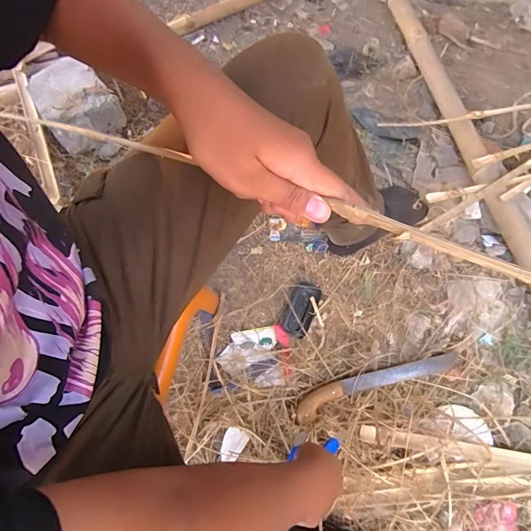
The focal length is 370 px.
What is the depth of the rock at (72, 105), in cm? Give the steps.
Edge pixels: (46, 65), (113, 155)
Actual size ≈ 25.4 cm
Apparent size = sqrt((113 - 46)^2 + (155 - 65)^2) = 112 px
Distance = focal length * actual size / apparent size = 370 * 25.4 / 112 = 83.9 cm
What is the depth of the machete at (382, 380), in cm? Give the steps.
Edge pixels: (295, 411), (456, 352)
Actual size ≈ 31.9 cm
Apparent size = sqrt((456 - 295)^2 + (411 - 352)^2) = 171 px
Distance = focal length * actual size / apparent size = 370 * 31.9 / 171 = 69.0 cm
